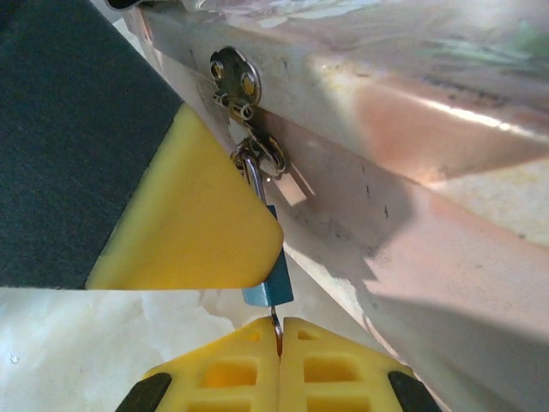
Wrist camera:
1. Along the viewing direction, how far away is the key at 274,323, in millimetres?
Looks like 87 mm.
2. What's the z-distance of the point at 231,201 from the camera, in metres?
Around 0.068 m.
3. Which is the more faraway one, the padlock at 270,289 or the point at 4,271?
It would be the padlock at 270,289.
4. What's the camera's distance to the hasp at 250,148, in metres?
Depth: 0.091 m.
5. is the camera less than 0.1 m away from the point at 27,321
No
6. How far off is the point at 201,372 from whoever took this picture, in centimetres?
Maybe 6.6 cm.
